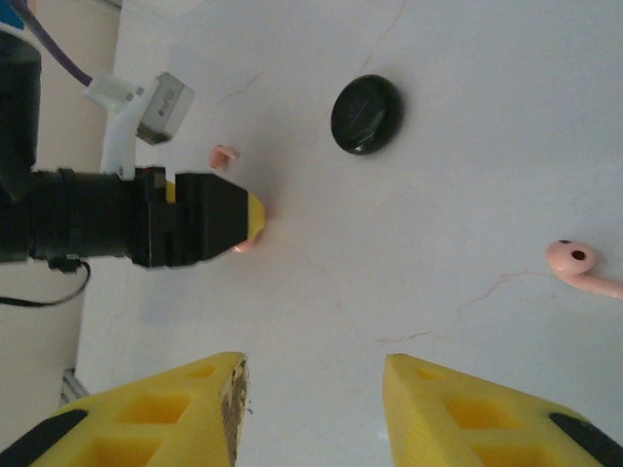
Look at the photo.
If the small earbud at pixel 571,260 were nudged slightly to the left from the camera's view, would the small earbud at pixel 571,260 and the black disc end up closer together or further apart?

closer together

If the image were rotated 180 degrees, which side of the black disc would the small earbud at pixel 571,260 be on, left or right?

left

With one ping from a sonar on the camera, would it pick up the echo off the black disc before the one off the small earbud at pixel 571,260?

no

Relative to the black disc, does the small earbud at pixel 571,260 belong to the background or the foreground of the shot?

the foreground

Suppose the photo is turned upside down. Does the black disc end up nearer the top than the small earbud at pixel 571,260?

no

